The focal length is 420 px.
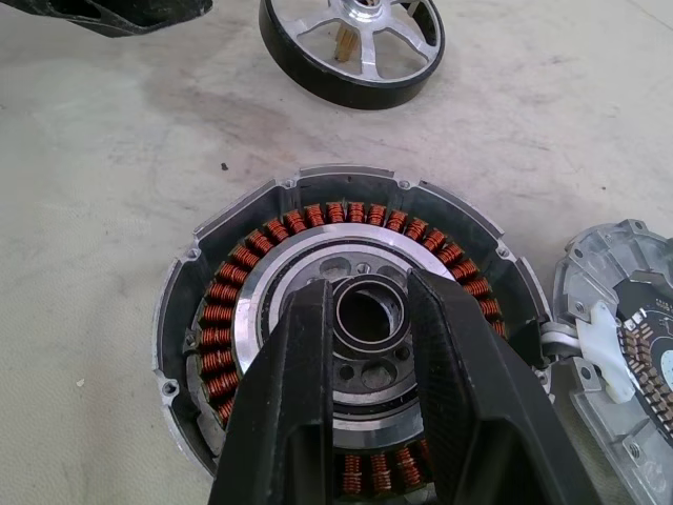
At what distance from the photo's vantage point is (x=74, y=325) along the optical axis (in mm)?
106

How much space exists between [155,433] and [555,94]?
19.4 cm

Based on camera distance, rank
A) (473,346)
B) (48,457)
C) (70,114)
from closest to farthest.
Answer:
(473,346)
(48,457)
(70,114)

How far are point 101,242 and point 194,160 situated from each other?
0.04 m

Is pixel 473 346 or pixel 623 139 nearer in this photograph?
pixel 473 346

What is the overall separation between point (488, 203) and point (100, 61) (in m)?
0.15

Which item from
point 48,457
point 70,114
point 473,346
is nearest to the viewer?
point 473,346

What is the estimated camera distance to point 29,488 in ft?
0.29

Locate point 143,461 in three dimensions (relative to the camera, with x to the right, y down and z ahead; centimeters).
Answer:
(-4.3, 4.8, 9.3)

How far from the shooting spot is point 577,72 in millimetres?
184

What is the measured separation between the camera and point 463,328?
66 millimetres

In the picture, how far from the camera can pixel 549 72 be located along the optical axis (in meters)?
0.18

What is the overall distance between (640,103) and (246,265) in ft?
0.61

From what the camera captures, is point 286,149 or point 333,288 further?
point 286,149

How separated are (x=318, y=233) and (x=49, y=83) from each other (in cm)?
11.6

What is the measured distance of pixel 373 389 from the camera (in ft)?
0.32

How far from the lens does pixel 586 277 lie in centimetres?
11.3

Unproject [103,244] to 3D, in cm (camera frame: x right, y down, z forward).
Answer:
(-6.7, -0.2, 11.8)

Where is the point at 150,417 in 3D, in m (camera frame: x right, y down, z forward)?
(-0.044, 0.040, 0.098)

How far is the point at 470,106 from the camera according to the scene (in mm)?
166

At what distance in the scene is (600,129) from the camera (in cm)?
16.7

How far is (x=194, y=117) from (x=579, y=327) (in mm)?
135

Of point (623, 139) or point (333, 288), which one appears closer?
point (333, 288)
